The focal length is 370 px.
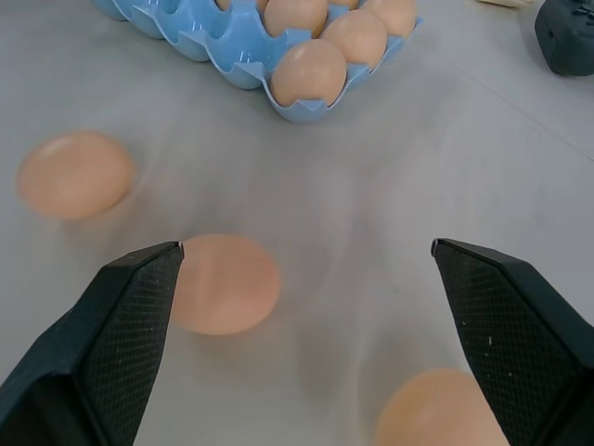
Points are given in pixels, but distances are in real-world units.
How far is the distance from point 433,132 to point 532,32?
22.3 cm

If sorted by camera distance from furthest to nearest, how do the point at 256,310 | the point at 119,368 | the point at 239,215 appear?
the point at 239,215 → the point at 256,310 → the point at 119,368

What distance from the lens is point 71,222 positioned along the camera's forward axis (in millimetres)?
187

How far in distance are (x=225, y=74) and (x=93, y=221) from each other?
123 millimetres

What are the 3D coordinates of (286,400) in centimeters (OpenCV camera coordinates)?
(-0.2, 7.0, 14.2)

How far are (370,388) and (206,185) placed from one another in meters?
0.132

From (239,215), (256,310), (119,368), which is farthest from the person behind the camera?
(239,215)

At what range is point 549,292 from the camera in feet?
0.219

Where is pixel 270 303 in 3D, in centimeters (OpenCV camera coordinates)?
(-0.8, 3.3, 14.8)

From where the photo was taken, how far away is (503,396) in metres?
0.070

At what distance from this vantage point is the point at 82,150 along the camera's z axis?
16.8 centimetres

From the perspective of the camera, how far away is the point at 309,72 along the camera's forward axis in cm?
21.5

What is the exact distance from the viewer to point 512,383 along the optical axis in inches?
2.65

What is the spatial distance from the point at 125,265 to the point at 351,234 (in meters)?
0.134

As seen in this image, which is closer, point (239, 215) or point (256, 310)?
point (256, 310)

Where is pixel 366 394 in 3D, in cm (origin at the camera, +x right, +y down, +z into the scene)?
(3.0, 6.9, 14.5)

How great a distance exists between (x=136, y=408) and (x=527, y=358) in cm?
7.3

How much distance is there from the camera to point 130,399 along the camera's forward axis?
0.222 feet

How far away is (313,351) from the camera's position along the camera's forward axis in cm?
15.4

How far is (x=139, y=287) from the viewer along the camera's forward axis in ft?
0.241

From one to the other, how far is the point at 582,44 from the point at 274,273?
34.3 centimetres

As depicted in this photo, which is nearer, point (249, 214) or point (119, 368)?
point (119, 368)

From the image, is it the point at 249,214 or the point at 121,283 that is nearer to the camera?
the point at 121,283
